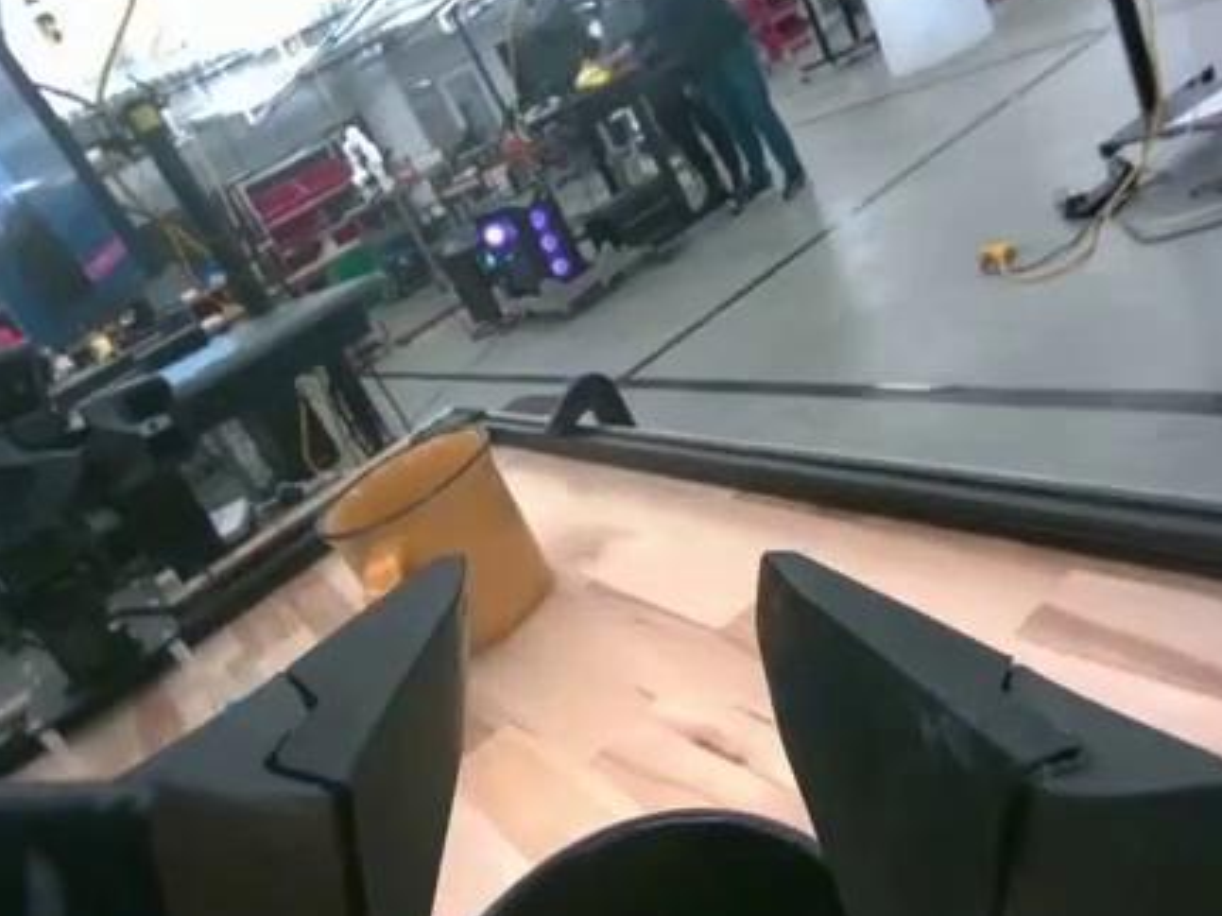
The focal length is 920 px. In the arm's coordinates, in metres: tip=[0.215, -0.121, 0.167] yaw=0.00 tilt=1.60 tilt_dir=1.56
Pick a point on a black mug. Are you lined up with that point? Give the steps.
Black mug: at (650, 880)
Where the gripper would land if it went straight down: below the picture
Error right in the picture: about -0.033 m
Error up in the picture: about 0.076 m
Picture right, in the arm's axes = (cos(yaw), sin(yaw)) = (cos(0.00), sin(0.00)) = (1.000, 0.000)
Picture up, in the arm's axes = (-sin(yaw), cos(yaw)) = (0.000, 1.000)
Move = error right * picture right + error up * picture up = -0.033 * (1.000, 0.000) + 0.076 * (0.000, 1.000) = (-0.033, 0.076) m
Target = tip + move = (0.215, -0.121) + (-0.033, 0.076) = (0.182, -0.045) m
Length of the move = sqrt((-0.033)^2 + 0.076^2) = 0.083 m
Lined up (within 0.02 m)? 0.083 >= 0.02, so no
